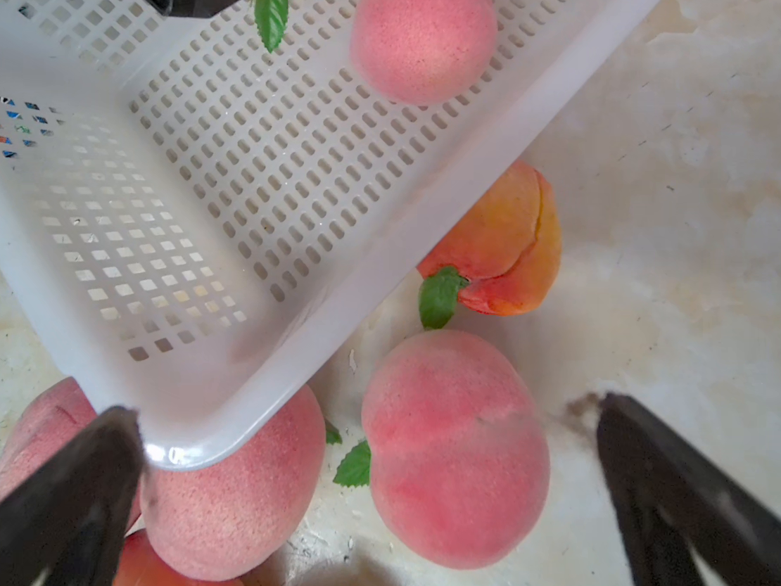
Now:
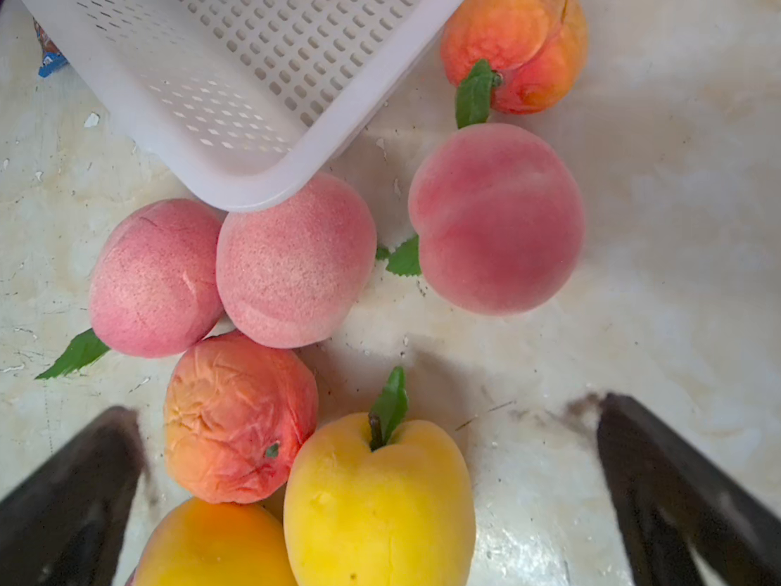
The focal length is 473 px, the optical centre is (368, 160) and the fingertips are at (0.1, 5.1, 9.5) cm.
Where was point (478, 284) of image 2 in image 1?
[432, 550]
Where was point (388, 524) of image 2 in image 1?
out of view
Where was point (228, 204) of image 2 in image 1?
[156, 455]
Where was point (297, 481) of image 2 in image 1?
out of view
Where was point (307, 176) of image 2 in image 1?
[246, 436]
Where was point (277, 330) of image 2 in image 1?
[204, 571]
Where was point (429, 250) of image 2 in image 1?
[381, 489]
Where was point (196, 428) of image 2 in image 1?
out of view
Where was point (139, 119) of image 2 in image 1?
[52, 321]
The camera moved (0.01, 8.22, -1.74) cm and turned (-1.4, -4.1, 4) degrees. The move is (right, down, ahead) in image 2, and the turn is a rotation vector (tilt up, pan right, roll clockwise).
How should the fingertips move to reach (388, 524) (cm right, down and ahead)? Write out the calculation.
In image 1: out of view, so can't triangulate
Estimated depth ≈ 18.1 cm
Right of the camera ≈ 0.8 cm
Down from the camera ≈ 13.0 cm
From the fingertips = (right, down, depth) - fingertips = (0.8, 13.0, 18.1) - (0.1, 5.1, 9.5) = (0.7, 7.9, 8.6) cm
Between the fingers? no
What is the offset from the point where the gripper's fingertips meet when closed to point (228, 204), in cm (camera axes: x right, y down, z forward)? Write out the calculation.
In image 1: (156, 455)
Lens distortion: small
With the camera's turn undone = (156, 455) rotated by (1.4, 4.1, -4) degrees = (218, 444)
Disparity in y = 444 - 204 = 240 px
Pixels from centre = 444 - 160 = 284 px
Depth = (focal length × move down - pixels from centre × move ahead) / disparity = (473 × 8.22 - 284 × (-1.74)) / 240 = (3888.06 - (-494.16)) / 240 = 4382.22 / 240 = 18.3 cm
Right of the camera = (x - centre x) × depth / focal length = (228 - 368) × 18.3 / 473 = -5.4 cm
Down from the camera = (y - centre y) × depth / focal length = (204 - 160) × 18.3 / 473 = 1.7 cm
From the fingertips = (right, down, depth) - fingertips = (-5.4, 1.7, 18.3) - (0.1, 5.1, 9.5) = (-5.5, -3.4, 8.8) cm
Between the fingers? no
